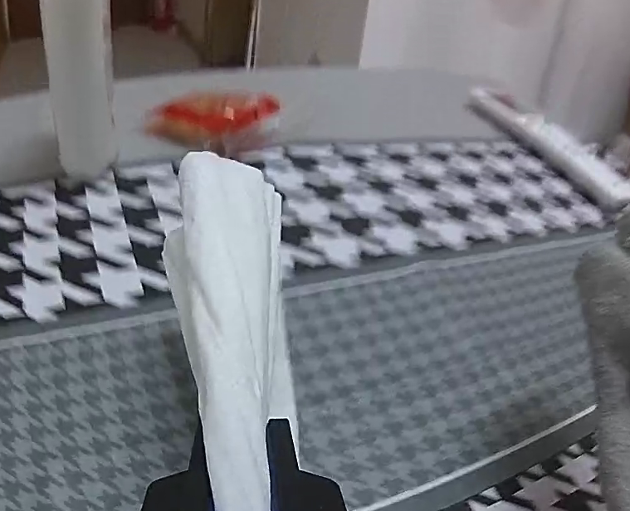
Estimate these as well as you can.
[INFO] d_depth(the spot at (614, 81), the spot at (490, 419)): 1608 millimeters
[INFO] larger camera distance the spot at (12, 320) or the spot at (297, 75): the spot at (297, 75)
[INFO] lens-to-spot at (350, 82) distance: 466 millimeters
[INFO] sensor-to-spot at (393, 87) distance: 476 millimeters
